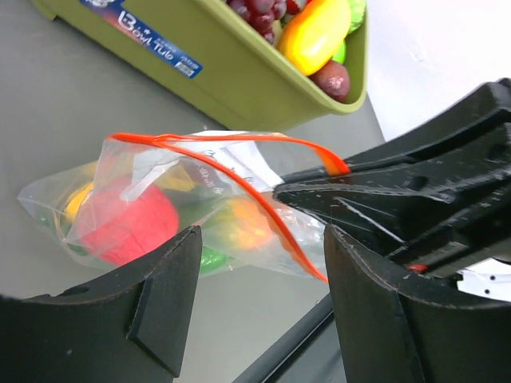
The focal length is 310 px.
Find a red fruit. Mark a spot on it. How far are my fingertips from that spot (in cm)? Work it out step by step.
Where the fingertips would meet: at (261, 232), depth ~ 14.9 cm
Red fruit: at (261, 23), depth ~ 26.6 cm
Forward = object depth - fingertip depth = 26.6 - 14.9 = 11.7 cm
Right of the fingertips ~ 0.1 cm
Down from the fingertips ~ -16.4 cm
Total distance = sqrt(forward**2 + right**2 + down**2) = sqrt(11.7**2 + 0.1**2 + (-16.4)**2) = 20.1 cm
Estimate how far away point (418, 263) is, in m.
0.17
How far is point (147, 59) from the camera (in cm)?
32.5
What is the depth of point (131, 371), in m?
0.08
